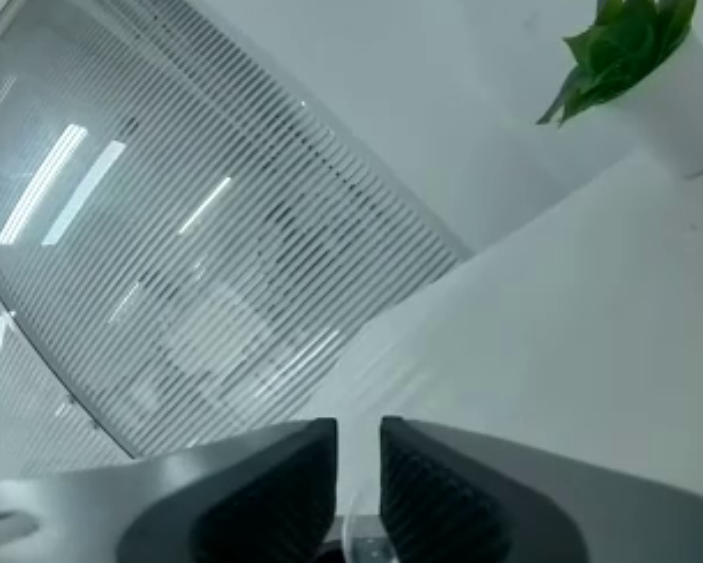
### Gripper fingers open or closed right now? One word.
Open

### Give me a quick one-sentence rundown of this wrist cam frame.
A gripper with two black ribbed fingers faces a white surface, with a green plant in a white pot at the upper right and a window with horizontal blinds at the left.

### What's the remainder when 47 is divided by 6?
The remainder is 5, since 6 times 7 is 42.

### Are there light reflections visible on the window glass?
Yes, bright strips of light show on the glass.

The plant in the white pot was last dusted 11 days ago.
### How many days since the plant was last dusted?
11 days

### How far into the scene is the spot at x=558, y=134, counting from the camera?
605 millimeters

